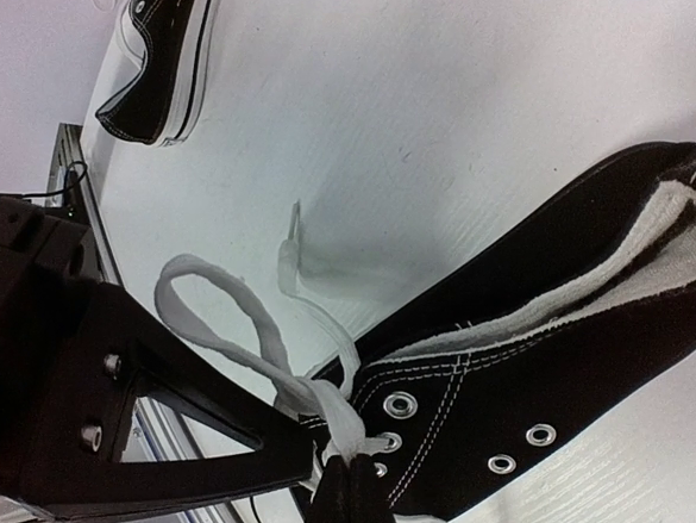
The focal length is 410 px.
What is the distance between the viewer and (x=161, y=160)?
0.320 metres

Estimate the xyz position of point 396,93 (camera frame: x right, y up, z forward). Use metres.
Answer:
(0.021, 0.074, 0.169)

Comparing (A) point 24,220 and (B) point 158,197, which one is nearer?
(A) point 24,220

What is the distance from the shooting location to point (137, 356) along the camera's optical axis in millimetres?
107

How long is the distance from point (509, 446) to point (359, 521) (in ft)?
0.206

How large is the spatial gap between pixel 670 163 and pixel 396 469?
0.123 m

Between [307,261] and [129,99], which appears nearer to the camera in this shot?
[307,261]

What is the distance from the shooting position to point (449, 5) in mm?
149

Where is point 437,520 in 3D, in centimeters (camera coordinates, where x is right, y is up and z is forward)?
(3.2, -9.3, 12.6)

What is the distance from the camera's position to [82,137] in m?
0.520

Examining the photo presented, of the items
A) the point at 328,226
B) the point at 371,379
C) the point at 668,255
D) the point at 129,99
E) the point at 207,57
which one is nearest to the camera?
the point at 668,255

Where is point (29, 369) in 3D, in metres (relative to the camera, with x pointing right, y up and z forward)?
(-0.081, -0.027, 0.079)

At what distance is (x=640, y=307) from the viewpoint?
0.268 ft

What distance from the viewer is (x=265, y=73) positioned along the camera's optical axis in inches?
8.88

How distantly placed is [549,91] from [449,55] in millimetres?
46

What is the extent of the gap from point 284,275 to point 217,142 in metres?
0.112

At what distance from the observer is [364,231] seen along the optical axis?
0.602 ft

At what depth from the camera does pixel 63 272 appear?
0.267ft

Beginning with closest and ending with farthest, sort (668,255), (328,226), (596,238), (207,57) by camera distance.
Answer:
1. (668,255)
2. (596,238)
3. (328,226)
4. (207,57)

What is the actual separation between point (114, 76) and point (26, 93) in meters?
0.181

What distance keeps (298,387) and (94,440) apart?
0.200 feet

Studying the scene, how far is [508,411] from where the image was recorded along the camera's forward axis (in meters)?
0.104

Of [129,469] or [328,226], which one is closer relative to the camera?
[129,469]
